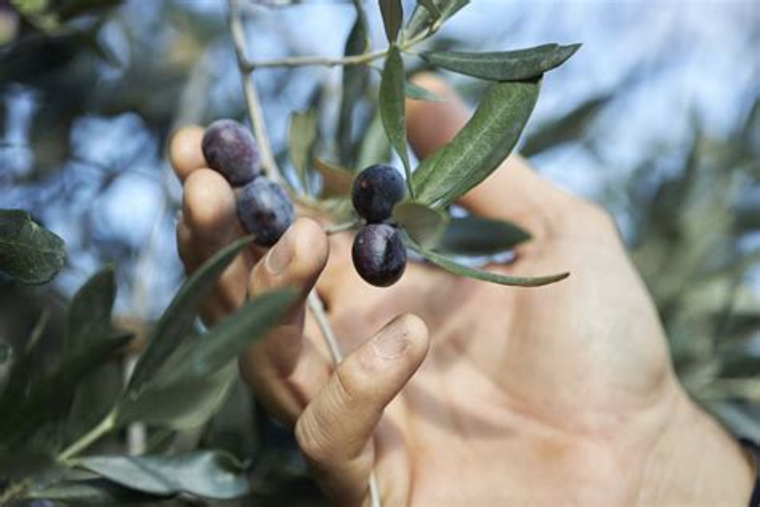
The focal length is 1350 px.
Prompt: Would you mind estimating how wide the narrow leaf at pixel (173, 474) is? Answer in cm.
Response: 1.1 cm

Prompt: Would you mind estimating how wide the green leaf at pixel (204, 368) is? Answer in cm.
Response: 1.5 cm

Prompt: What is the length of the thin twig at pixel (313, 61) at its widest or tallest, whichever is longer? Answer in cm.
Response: 4.5 cm

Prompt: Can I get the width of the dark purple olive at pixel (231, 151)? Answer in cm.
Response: 1.7 cm

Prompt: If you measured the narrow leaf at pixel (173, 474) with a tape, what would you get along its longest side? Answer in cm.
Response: 4.8 cm

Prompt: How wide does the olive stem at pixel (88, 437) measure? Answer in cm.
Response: 0.3 cm

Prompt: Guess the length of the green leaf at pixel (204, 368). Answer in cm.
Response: 5.1 cm

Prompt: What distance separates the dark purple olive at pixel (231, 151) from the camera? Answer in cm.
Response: 42.9 cm

